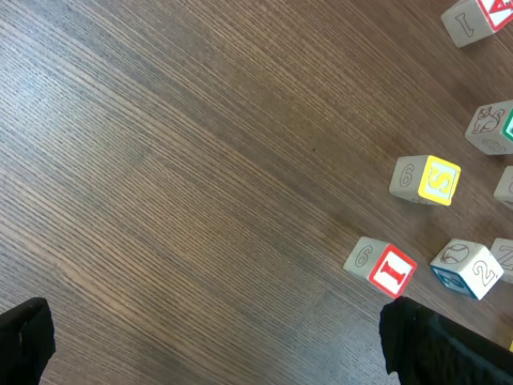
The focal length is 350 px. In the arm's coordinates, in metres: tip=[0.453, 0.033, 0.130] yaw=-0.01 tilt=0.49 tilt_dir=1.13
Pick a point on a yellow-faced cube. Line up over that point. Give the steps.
Yellow-faced cube: at (425, 178)
Spot straight below the gripper: (175, 239)
Offset right in the image ≈ 0.170 m
Offset up in the image ≈ 0.045 m
Image right, in the arm's axes = (cos(yaw), sin(yaw)) = (cos(-0.01), sin(-0.01)) = (1.000, -0.010)
Image up, in the arm's axes = (-sin(yaw), cos(yaw)) = (0.010, 1.000)
Move = offset right × image right + offset up × image up = 0.170 × (1.000, -0.010) + 0.045 × (0.010, 1.000) = (0.170, 0.043) m
Target = tip + move = (0.453, 0.033) + (0.170, 0.043) = (0.623, 0.076) m
Length of the move = √(0.170² + 0.043²) = 0.175 m
Lined up before moving (within 0.02 m)? 0.175 ≥ 0.02, so no
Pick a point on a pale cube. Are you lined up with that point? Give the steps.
Pale cube: at (465, 266)
Spot straight below the gripper: (175, 239)
Offset right in the image ≈ 0.209 m
Offset up in the image ≈ -0.020 m
Image right, in the arm's axes = (cos(yaw), sin(yaw)) = (cos(-0.01), sin(-0.01)) = (1.000, -0.010)
Image up, in the arm's axes = (-sin(yaw), cos(yaw)) = (0.010, 1.000)
Move = offset right × image right + offset up × image up = 0.209 × (1.000, -0.010) + (-0.020) × (0.010, 1.000) = (0.209, -0.022) m
Target = tip + move = (0.453, 0.033) + (0.209, -0.022) = (0.662, 0.011) m
Length of the move = √(0.209² + (-0.022)²) = 0.210 m
Lined up (within 0.02 m)? 0.210 ≥ 0.02, so no
